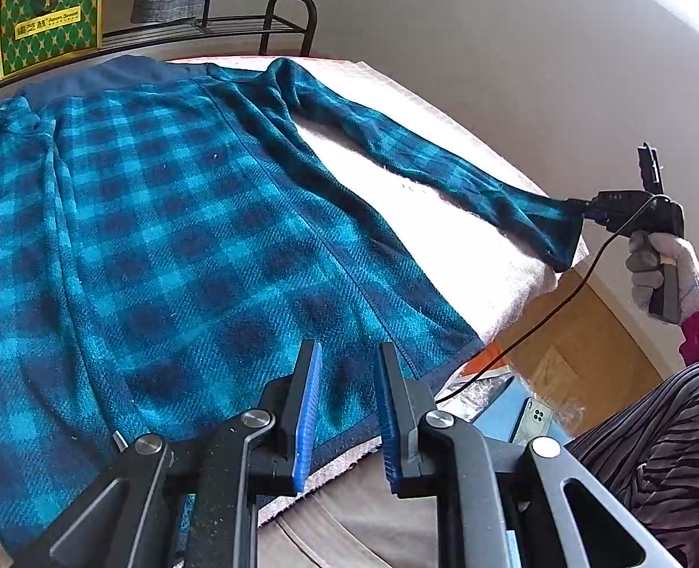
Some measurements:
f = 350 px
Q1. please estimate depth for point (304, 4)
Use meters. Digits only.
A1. 1.066

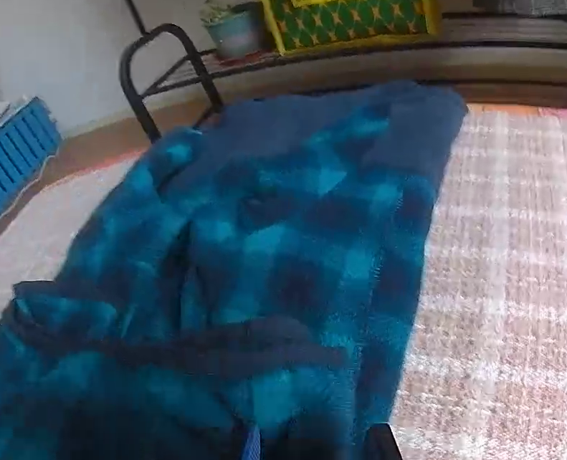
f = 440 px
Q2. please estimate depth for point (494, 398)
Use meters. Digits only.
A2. 0.177

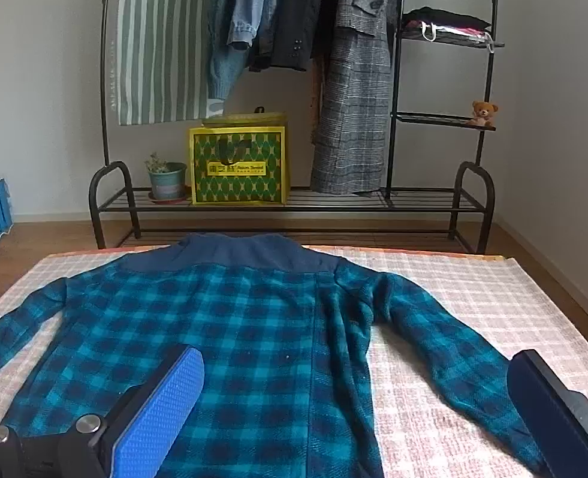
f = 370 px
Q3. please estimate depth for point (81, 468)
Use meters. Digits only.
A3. 0.055

